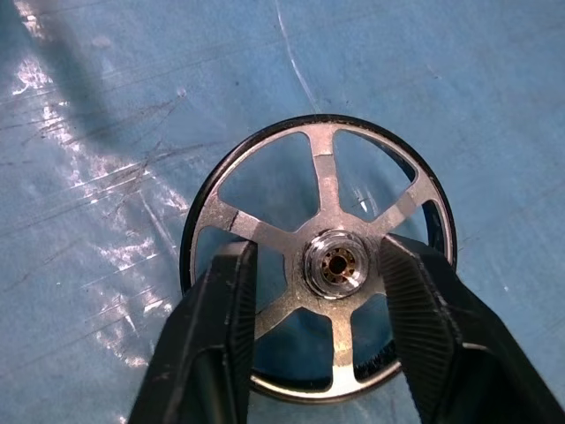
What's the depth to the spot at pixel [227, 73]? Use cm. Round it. I'd say 14 centimetres.
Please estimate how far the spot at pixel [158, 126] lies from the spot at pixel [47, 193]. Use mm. I get 43 millimetres.
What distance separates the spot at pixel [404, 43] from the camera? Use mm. I'd estimate 169 millimetres.
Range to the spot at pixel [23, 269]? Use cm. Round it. Looks like 10 centimetres.
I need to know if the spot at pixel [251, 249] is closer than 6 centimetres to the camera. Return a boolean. false
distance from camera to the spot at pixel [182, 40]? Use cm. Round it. 14 centimetres from the camera.
